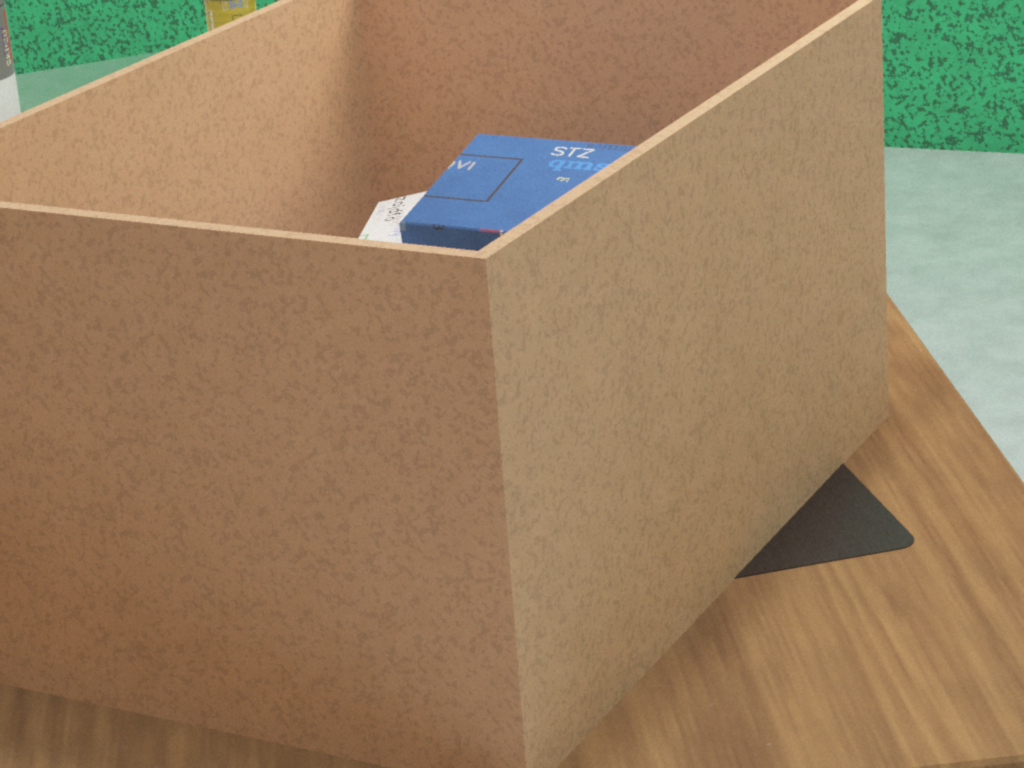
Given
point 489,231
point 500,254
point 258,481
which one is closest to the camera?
point 500,254

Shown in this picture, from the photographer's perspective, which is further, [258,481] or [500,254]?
[258,481]

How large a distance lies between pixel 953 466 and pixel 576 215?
1.164 feet

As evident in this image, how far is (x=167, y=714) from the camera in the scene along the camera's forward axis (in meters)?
1.052

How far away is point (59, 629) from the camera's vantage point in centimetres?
106.4

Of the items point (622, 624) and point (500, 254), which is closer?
point (500, 254)

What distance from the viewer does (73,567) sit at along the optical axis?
1.047 metres

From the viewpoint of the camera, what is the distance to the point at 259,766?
3.319 feet

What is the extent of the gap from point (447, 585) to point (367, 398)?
0.078 m

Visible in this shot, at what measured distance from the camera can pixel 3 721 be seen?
1062 millimetres

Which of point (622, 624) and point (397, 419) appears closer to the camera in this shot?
point (397, 419)

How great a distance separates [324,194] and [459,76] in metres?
0.095

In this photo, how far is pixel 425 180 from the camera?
54.07 inches

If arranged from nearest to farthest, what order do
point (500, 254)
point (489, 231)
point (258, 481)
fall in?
point (500, 254) < point (258, 481) < point (489, 231)

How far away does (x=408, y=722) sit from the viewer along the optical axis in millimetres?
990

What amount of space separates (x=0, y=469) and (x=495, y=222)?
0.895 feet

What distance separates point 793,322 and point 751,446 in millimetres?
67

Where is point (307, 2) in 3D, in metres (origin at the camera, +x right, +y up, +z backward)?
(-0.106, 0.198, -1.309)

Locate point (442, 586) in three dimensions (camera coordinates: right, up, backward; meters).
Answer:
(-0.026, -0.077, -0.957)

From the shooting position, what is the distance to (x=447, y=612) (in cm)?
96.1

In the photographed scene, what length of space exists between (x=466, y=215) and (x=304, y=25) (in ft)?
0.575

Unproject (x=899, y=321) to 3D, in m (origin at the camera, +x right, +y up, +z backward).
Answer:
(0.218, 0.035, -1.422)

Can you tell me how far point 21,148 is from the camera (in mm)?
1119
